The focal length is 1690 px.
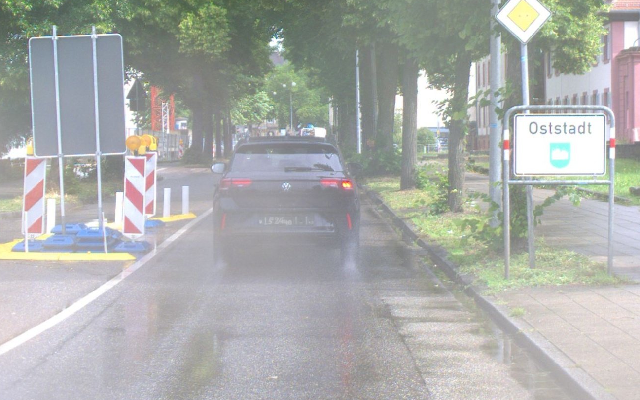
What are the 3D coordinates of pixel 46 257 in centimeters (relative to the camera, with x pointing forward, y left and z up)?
(2094, 340, -71)

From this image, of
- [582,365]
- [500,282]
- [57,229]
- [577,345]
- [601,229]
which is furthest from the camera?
[601,229]

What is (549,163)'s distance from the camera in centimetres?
1645

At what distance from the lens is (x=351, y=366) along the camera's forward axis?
1924 centimetres

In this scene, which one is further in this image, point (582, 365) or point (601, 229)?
point (601, 229)

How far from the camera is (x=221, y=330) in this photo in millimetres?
22855

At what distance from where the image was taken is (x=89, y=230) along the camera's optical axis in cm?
2281

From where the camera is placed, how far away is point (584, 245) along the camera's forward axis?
71.2 feet

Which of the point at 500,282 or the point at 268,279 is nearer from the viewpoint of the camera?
the point at 500,282

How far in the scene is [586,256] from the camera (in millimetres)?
18735

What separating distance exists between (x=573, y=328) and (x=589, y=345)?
0.96 m

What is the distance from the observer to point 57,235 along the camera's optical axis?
2468 cm

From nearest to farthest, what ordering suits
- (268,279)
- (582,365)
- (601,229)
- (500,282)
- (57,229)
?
1. (582,365)
2. (500,282)
3. (268,279)
4. (57,229)
5. (601,229)

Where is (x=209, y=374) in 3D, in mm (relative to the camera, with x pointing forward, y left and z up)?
(22669, 1481, -2324)

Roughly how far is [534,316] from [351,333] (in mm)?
5683

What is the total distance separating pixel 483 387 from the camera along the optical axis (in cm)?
1069

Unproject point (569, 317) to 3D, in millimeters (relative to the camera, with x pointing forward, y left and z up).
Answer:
(13805, -2027, -947)

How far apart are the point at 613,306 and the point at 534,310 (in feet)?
3.40

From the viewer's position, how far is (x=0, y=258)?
2098cm

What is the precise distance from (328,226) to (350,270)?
608 millimetres

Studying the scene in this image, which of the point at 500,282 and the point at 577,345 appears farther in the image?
the point at 500,282

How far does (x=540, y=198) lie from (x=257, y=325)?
3523 mm

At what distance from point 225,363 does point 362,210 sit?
2.32 metres
